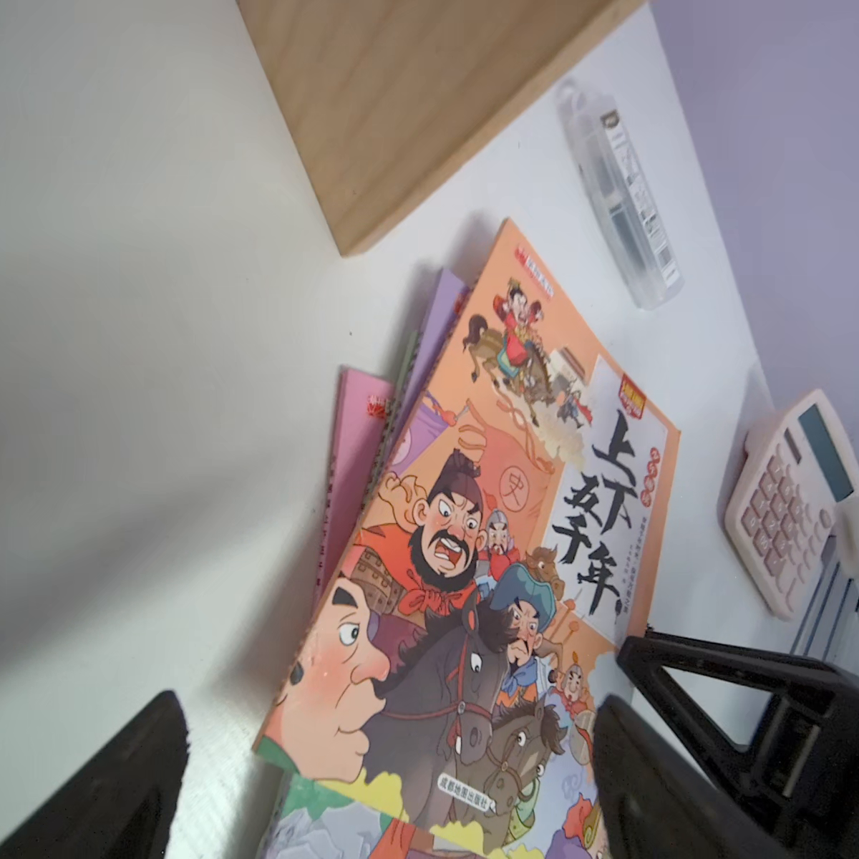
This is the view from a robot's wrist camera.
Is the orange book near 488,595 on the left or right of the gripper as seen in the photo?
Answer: right
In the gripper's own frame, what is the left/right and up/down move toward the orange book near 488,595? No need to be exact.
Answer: 0.04 m to the right, 0.06 m down
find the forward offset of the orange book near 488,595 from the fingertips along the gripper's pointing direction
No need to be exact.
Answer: approx. 0.09 m
